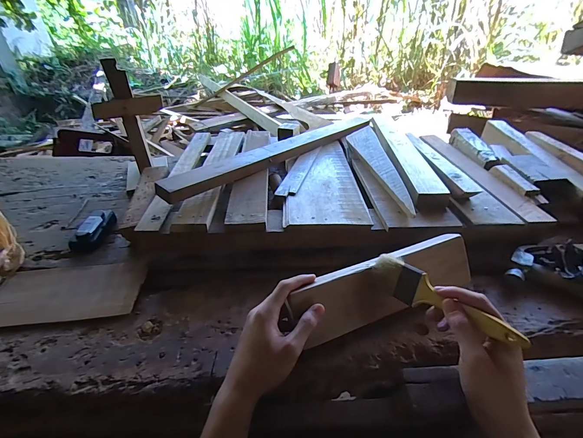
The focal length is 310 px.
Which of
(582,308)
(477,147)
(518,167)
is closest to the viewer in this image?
(582,308)

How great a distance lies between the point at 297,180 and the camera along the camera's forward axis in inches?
25.69

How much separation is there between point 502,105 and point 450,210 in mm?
1506

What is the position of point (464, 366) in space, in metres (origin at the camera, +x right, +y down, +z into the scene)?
(0.176, 0.150, 0.317)

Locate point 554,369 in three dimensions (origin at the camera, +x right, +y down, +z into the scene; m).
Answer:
(0.320, 0.183, 0.381)

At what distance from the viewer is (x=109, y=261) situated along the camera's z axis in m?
0.546

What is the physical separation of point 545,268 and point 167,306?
0.587 meters

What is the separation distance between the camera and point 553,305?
1.501 ft

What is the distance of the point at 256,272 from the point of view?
540 mm

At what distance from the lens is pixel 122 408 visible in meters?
0.368

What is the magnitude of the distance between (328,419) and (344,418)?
20 millimetres

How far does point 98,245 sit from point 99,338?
0.207 meters

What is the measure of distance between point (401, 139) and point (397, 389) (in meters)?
0.592

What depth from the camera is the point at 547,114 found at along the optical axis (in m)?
1.527

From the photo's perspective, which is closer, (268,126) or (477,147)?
(477,147)

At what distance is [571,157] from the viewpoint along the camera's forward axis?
2.189ft

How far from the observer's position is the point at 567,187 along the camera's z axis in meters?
0.623

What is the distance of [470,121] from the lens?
1509 mm

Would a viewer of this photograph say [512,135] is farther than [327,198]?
Yes

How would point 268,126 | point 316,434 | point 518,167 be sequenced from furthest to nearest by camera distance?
1. point 268,126
2. point 518,167
3. point 316,434

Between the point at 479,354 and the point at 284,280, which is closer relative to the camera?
the point at 479,354

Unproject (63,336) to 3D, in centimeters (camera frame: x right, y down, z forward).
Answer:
(-31.1, 16.1, 42.6)

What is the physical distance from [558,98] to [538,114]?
0.122m
